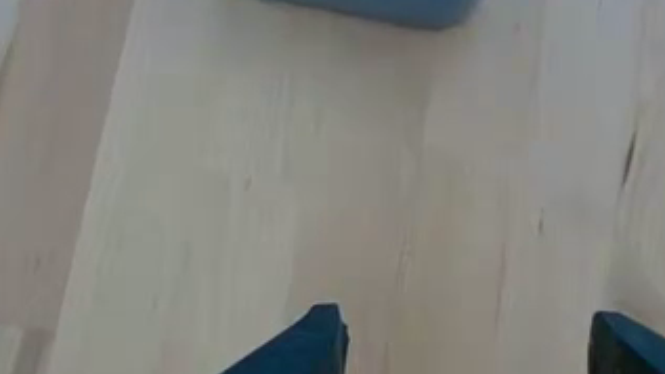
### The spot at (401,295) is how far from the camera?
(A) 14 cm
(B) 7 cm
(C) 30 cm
C

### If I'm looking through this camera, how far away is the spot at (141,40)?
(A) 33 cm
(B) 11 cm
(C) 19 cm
A

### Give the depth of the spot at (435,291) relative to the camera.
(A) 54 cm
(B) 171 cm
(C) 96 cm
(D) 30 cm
D

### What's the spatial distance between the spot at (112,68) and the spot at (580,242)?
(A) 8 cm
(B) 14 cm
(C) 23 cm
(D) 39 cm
C

